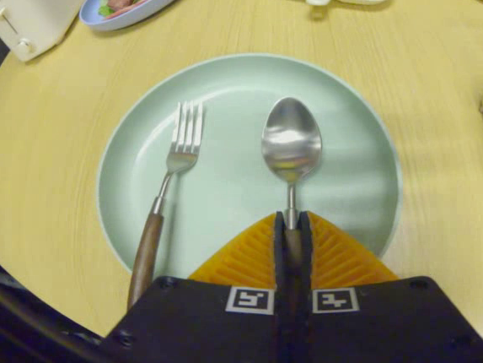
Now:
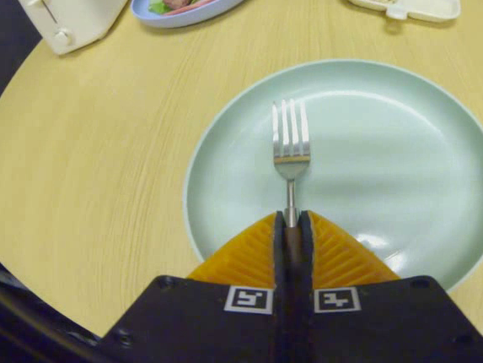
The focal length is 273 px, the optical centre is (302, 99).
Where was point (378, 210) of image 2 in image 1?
[268, 205]
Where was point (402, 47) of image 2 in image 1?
[323, 34]
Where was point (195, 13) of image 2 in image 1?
[132, 14]
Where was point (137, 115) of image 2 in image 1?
[81, 115]
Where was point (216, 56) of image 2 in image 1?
[145, 55]
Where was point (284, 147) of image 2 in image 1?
[183, 142]
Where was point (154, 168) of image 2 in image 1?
[91, 162]
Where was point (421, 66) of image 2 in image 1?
[339, 53]
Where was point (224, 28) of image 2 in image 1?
[157, 26]
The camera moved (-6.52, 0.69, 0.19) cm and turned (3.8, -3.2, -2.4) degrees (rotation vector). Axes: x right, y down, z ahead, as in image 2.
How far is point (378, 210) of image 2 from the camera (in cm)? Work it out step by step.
In image 1: (268, 205)
Lens distortion: too large to triangulate
Estimated depth ≈ 15.6 cm
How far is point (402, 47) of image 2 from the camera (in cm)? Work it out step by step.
In image 1: (323, 34)
Lens distortion: too large to triangulate
Estimated depth ≈ 26.1 cm
